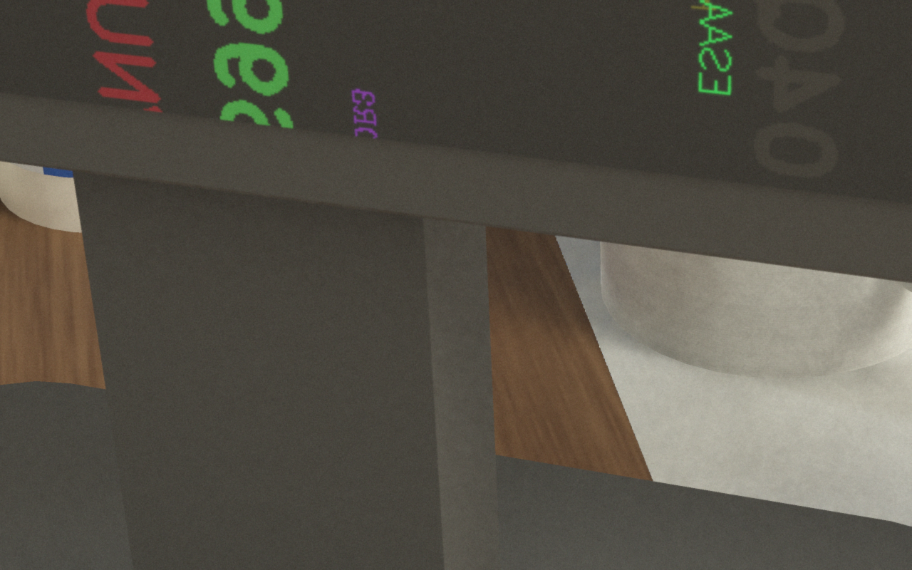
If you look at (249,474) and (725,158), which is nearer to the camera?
(725,158)

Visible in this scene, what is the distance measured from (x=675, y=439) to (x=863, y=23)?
0.637ft

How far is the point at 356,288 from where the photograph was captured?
313mm

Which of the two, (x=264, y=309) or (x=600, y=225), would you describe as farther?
(x=264, y=309)

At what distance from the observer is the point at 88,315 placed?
19.36 inches

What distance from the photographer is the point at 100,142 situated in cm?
30.3

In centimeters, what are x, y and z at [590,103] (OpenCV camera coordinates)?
(1.7, -2.3, 27.3)

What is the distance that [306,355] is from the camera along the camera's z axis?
322 mm

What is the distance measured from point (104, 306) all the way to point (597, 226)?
87 mm

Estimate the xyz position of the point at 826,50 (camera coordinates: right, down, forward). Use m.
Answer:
(0.044, -0.028, 0.258)

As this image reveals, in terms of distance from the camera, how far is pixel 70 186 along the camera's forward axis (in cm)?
51.9

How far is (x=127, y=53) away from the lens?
0.29m

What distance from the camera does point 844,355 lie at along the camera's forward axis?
17.91 inches

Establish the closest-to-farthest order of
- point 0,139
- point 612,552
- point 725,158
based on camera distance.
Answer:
point 725,158, point 0,139, point 612,552

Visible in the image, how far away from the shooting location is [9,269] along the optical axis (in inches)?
20.13

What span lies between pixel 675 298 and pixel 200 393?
15.1 centimetres

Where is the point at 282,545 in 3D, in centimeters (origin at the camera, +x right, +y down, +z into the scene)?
(-2.7, 4.1, 34.3)

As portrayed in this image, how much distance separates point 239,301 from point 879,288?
0.576 ft

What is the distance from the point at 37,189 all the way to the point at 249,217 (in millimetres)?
223

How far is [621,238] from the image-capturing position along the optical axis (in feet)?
0.92

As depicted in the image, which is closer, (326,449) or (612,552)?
(326,449)

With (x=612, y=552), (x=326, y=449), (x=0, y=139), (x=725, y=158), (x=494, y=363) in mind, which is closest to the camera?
(x=725, y=158)

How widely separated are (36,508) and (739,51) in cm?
20.1
